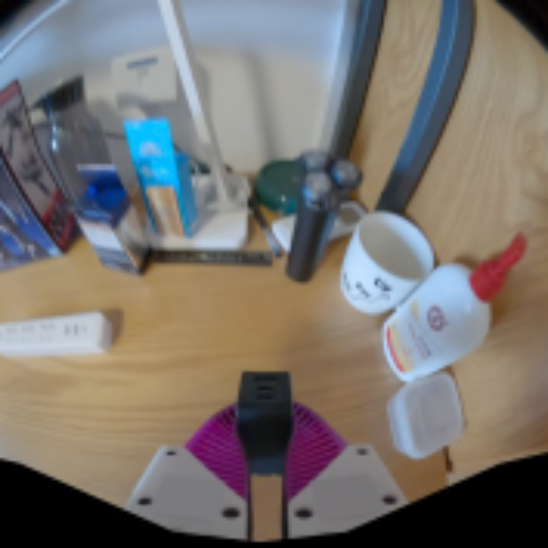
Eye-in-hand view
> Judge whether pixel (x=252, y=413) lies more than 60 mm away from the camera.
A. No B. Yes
B
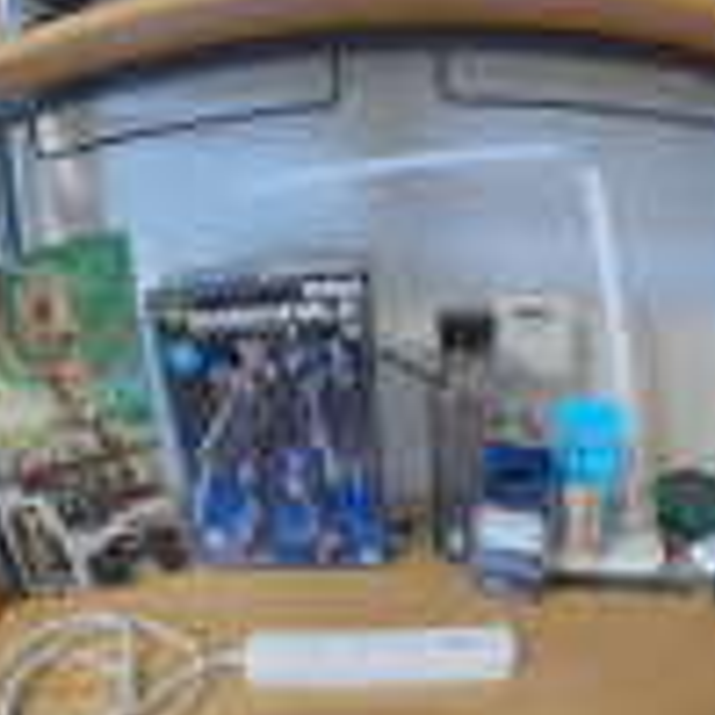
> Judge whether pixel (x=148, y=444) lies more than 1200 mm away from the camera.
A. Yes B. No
B
